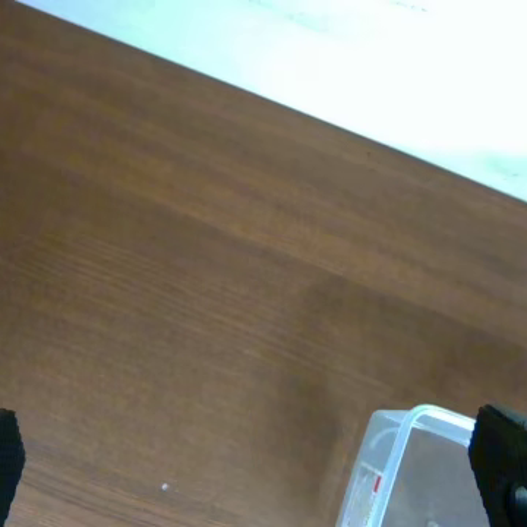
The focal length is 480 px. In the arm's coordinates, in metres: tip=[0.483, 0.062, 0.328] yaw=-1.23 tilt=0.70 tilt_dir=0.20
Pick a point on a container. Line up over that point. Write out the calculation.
Container: at (413, 483)
Where the gripper would land: (201, 390)
Gap right in the image ≈ 0.194 m
Gap up in the image ≈ -0.081 m
Image right, in the arm's axes = (cos(yaw), sin(yaw)) = (cos(-1.23), sin(-1.23)) = (0.334, -0.942)
Image up, in the arm's axes = (-sin(yaw), cos(yaw)) = (0.942, 0.334)
Move = gap right · image right + gap up · image up = 0.194 · (0.334, -0.942) + (-0.081) · (0.942, 0.334) = (-0.012, -0.210) m
Goal = tip + move = (0.483, 0.062) + (-0.012, -0.210) = (0.471, -0.148) m
Distance to move = √((-0.012)² + (-0.210)²) = 0.210 m
Lined up already (within 0.02 m)? 0.210 ≥ 0.02, so no
